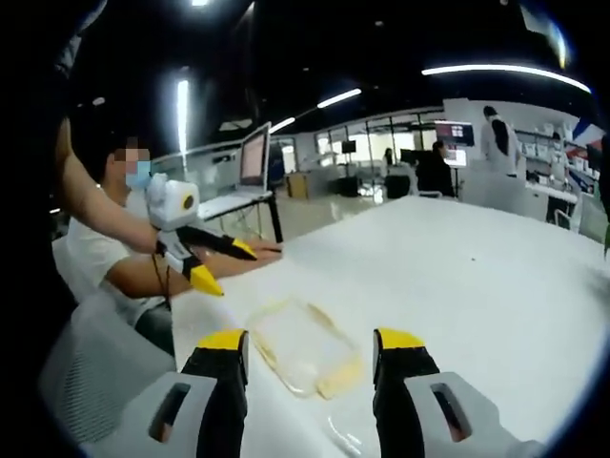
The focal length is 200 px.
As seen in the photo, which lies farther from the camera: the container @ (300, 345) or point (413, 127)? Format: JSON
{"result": "point (413, 127)"}
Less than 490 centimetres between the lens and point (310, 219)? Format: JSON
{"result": true}
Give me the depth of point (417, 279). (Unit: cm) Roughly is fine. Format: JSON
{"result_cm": 36}
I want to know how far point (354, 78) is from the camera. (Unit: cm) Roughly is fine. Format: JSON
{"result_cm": 327}
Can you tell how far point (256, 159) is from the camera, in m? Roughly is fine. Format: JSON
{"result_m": 0.68}
